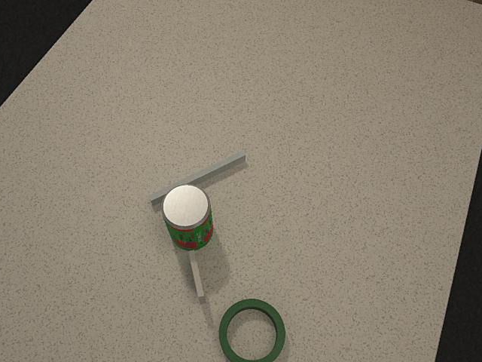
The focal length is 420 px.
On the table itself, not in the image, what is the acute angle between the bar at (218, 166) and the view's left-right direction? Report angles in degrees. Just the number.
30
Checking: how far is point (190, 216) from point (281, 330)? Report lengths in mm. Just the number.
218
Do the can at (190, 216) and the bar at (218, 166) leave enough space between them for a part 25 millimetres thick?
Yes
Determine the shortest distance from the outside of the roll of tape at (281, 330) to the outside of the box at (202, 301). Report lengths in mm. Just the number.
36
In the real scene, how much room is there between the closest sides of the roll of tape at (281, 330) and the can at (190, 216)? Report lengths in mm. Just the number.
109
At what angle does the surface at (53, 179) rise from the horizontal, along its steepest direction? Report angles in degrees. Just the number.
0
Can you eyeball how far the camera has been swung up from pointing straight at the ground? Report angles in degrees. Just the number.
27
